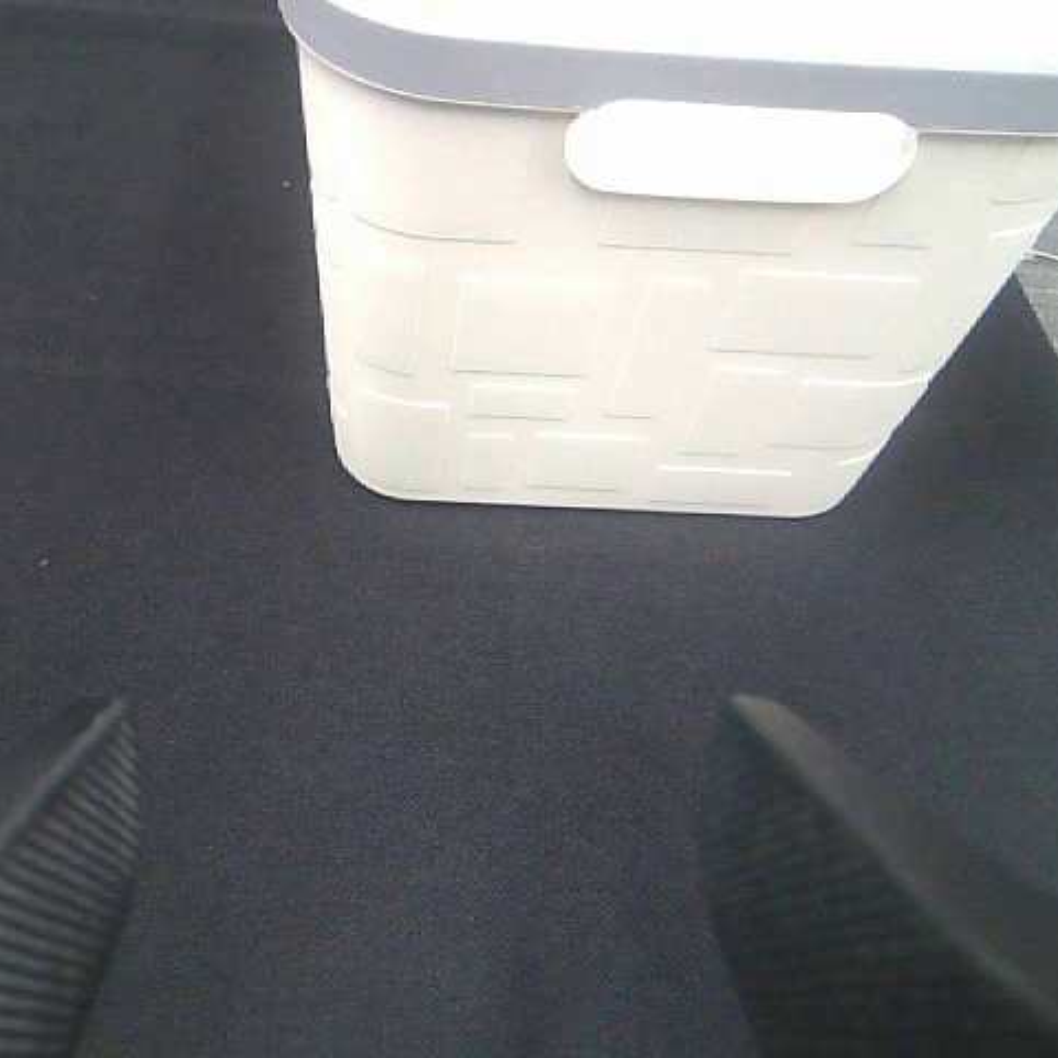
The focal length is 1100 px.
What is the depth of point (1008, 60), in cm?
27.1
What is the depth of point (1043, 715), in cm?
40.7
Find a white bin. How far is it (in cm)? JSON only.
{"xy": [653, 254], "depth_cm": 32.4}
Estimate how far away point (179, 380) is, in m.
0.481
